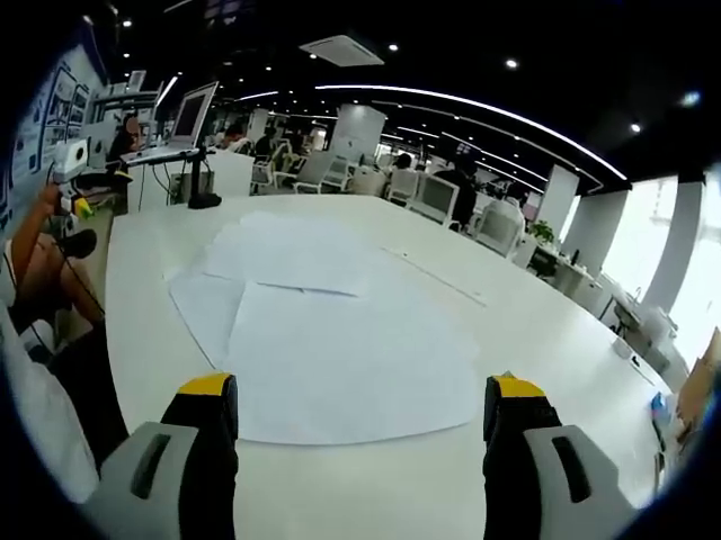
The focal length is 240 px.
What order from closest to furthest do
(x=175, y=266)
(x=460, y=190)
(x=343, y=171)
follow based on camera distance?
(x=175, y=266), (x=460, y=190), (x=343, y=171)

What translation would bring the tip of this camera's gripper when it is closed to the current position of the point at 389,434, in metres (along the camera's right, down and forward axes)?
(0.014, 0.091, 0.049)

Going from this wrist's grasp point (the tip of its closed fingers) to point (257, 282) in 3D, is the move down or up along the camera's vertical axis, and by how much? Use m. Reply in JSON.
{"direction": "up", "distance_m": 0.041}

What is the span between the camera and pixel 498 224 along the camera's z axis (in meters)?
2.048

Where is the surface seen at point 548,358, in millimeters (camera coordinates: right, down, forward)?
(363, 166, 330)

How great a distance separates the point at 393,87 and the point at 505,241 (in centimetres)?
381.4

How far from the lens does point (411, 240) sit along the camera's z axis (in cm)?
69.9

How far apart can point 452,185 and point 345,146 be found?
13.288 feet

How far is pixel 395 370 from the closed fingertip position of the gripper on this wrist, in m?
0.137

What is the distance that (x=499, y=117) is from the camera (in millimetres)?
3586

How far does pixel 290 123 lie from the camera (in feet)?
14.918

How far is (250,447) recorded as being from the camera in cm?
13.3

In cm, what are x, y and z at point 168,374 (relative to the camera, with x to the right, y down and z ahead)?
(-18.3, 9.6, 15.4)

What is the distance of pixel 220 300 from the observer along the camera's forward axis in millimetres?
266

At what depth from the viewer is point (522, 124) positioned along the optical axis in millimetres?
3305

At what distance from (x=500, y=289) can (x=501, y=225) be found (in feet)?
6.135

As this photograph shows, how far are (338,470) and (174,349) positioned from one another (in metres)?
0.197

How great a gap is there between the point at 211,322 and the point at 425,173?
2.317 meters

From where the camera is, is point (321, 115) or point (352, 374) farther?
point (321, 115)

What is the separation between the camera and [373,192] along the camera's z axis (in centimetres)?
366.4

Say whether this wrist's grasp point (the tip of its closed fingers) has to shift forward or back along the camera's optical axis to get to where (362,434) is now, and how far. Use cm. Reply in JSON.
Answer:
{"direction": "forward", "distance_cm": 4.4}

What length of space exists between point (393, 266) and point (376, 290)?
120 mm

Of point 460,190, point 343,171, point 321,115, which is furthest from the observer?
point 321,115

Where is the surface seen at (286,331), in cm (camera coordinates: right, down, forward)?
(-8.5, 6.7, 25.8)

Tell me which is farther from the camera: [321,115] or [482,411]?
[321,115]

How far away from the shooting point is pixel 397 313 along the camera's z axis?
1.146 feet

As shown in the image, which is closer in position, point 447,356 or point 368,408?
point 368,408
